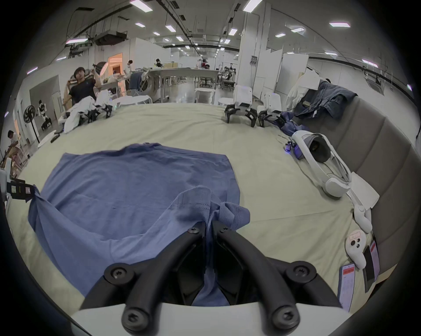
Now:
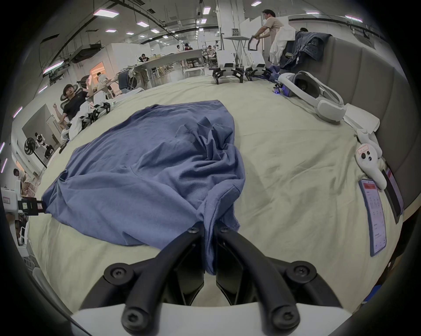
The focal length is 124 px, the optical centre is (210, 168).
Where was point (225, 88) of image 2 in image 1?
[235, 133]
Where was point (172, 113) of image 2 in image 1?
[172, 166]
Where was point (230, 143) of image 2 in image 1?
hidden
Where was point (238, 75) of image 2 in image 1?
[251, 117]
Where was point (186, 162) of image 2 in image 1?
hidden
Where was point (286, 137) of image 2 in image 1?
[288, 227]
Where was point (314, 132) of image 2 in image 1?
[315, 217]
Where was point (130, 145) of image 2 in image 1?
[119, 194]
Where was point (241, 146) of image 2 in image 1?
hidden
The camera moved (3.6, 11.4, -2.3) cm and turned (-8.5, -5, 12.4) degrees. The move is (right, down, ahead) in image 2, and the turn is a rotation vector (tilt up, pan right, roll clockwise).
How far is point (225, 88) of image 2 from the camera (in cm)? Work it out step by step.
In image 1: (235, 133)
Lens distortion: too large to triangulate
Depth by eye ≈ 45.0 cm
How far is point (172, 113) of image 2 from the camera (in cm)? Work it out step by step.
In image 1: (172, 166)
Lens distortion: too large to triangulate
Depth by eye ≈ 30.1 cm
